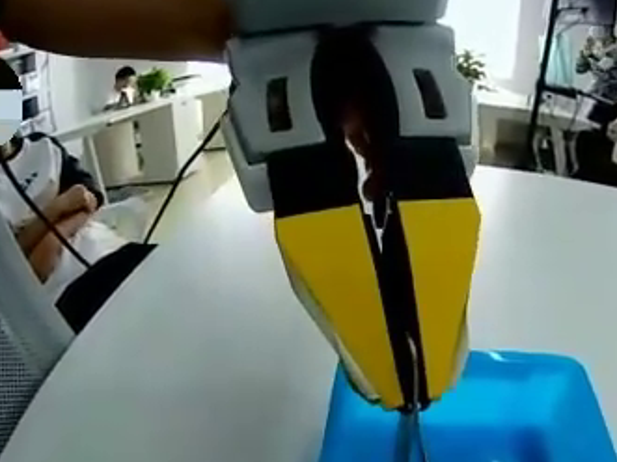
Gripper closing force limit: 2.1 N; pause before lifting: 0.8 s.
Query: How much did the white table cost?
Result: The photo can't show what the table cost, so I can't tell.
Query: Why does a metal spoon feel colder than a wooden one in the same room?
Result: Metal conducts heat away from your hand faster than wood does.
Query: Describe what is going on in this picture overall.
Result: A gripper with yellow and black fingers points down over a white table and holds something thin and shiny at its tips. A blue item sits on the table below it. Behind the table is a bright room with desks, plants and a person seated at the left.
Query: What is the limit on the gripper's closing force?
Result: 2.1 N
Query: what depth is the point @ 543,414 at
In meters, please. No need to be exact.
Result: Estimated at 0.16 m.
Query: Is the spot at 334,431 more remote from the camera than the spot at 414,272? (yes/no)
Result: Yes
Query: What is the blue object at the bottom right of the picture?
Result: It is a blue plastic tray.
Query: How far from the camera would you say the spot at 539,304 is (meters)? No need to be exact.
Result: Its depth is about 0.28 m.
